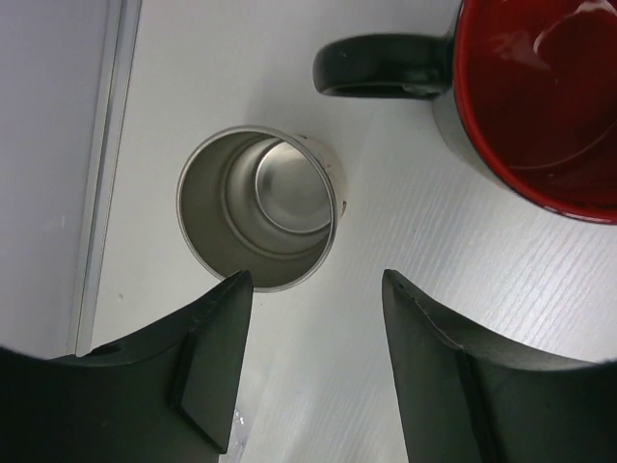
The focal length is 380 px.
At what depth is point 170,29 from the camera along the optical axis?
9.43 inches

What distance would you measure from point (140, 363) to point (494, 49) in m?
0.215

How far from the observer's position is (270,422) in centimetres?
30.6

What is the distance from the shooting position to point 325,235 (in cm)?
24.4

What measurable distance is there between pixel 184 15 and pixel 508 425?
0.268 metres

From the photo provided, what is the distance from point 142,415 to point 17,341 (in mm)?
356

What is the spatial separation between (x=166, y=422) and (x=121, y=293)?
27.1 cm

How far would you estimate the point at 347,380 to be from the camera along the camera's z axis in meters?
0.278

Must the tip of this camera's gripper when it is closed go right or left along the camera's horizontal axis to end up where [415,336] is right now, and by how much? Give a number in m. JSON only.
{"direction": "right", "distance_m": 0.025}

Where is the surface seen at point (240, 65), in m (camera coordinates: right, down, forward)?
(-0.046, -0.105, 0.235)

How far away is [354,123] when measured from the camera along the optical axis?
22.9cm

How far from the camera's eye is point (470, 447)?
0.221ft

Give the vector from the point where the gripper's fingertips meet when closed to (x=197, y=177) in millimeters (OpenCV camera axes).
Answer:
(-59, -46, 40)

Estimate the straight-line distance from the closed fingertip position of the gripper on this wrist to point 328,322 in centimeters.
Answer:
12.9

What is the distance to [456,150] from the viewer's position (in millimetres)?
216

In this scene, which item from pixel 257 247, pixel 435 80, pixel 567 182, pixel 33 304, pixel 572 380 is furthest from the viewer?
pixel 33 304

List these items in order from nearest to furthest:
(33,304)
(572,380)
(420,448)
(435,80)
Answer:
(572,380), (420,448), (435,80), (33,304)

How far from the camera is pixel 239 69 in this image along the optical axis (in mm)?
237

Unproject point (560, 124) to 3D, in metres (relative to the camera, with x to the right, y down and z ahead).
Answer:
(0.133, -0.057, 0.200)

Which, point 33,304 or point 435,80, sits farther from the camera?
point 33,304

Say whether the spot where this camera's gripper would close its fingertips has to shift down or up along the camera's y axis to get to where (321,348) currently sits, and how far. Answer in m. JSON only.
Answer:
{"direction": "down", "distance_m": 0.066}

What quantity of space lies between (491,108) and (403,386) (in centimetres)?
16.1

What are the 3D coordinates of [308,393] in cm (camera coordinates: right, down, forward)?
(-0.4, 12.4, 28.9)

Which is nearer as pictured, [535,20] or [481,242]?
[535,20]

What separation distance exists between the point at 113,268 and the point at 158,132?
0.119 m

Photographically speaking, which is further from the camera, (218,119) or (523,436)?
(218,119)

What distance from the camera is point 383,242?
24.5 cm
